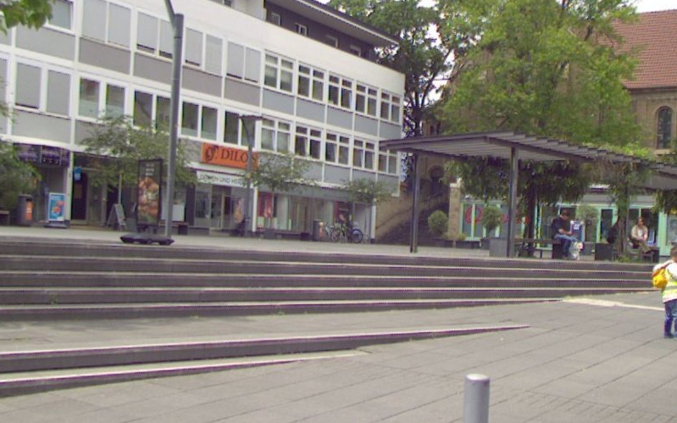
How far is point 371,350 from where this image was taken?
8.74m

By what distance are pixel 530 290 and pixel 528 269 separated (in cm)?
110

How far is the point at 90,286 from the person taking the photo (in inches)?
364

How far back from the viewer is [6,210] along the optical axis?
27.1 m

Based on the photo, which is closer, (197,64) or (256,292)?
(256,292)

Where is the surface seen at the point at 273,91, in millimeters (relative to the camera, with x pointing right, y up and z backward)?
(-3528, 6229, -45482)

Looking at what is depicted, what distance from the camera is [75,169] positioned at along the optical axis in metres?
34.6

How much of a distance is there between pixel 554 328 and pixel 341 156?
41771mm

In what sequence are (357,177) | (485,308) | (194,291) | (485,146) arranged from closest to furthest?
(194,291) < (485,308) < (485,146) < (357,177)

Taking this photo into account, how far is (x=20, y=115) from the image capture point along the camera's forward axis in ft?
107

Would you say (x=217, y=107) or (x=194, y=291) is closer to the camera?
(x=194, y=291)

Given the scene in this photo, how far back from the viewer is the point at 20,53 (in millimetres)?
32696

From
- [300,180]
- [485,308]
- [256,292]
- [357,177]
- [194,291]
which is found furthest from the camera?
[357,177]

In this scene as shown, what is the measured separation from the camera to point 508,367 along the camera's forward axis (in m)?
8.07

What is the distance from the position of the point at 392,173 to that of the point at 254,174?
60.2 ft

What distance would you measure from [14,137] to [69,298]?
25549 mm

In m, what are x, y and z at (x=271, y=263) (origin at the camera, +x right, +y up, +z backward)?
(-0.95, -0.70, -11.85)

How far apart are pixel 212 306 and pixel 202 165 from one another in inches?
1248

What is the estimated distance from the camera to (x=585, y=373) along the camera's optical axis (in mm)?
7962

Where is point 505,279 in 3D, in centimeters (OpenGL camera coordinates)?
(295, -116, -1495)

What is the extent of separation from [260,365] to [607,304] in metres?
8.25

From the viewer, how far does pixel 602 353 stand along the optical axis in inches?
360

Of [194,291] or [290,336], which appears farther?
[194,291]
